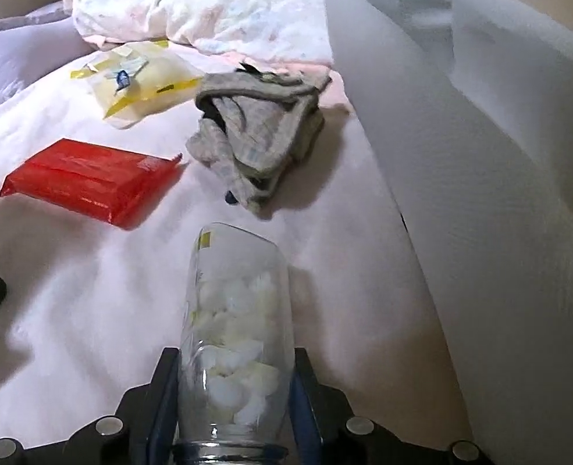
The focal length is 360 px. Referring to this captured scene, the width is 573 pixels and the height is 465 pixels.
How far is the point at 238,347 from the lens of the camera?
100 millimetres

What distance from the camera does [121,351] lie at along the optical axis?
12.0 centimetres

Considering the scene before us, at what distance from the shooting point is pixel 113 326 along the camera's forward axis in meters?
0.127

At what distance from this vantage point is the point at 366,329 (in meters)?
0.133

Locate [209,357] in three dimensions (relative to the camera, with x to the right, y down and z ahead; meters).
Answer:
(-0.021, 0.035, 0.095)

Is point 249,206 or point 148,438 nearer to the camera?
point 148,438

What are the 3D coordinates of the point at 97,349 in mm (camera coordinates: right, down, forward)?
(-72, 45, 119)

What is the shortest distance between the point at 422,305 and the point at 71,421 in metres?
0.145

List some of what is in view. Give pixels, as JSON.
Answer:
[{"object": "glass jar", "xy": [234, 335]}]

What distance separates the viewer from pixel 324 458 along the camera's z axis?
0.066 meters

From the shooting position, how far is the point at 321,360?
0.123 meters

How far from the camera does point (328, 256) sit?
6.21 inches

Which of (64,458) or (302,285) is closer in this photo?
(64,458)

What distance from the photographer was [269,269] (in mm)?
125

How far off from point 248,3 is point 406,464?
39.7 centimetres

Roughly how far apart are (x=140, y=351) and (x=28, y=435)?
57 millimetres

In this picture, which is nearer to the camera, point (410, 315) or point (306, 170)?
point (410, 315)

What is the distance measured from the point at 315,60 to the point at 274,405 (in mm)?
318
